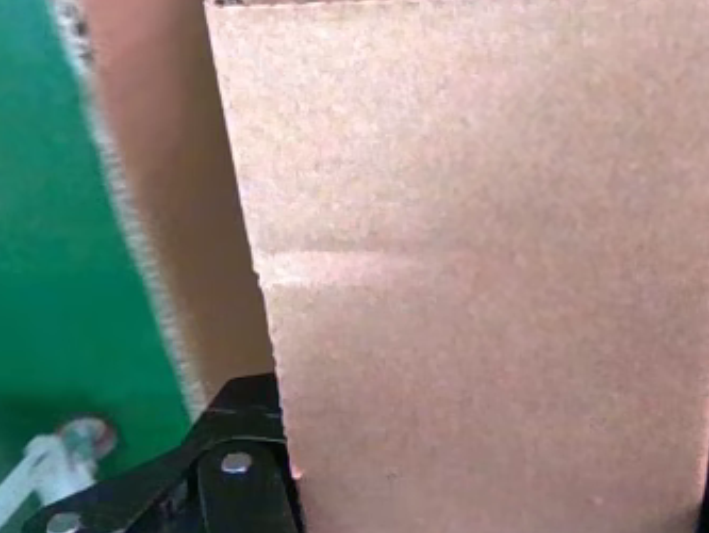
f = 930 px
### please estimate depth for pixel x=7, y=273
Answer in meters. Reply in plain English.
Seen from the camera, pixel x=7, y=273 lies at a depth of 1.491 m.

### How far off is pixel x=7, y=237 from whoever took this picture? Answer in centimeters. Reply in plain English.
The z-distance from the camera to pixel x=7, y=237 is 144.8 cm.

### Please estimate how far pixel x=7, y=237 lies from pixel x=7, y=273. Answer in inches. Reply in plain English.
Pixel x=7, y=273 lies at a distance from pixel x=7, y=237 of about 2.8 in.

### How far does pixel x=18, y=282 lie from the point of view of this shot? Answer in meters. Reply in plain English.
From the viewpoint of this photo, pixel x=18, y=282 is 1.492 m away.

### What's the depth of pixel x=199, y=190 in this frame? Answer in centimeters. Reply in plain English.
The distance between the lens and pixel x=199, y=190 is 29.7 cm.

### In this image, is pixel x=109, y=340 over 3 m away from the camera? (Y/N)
N

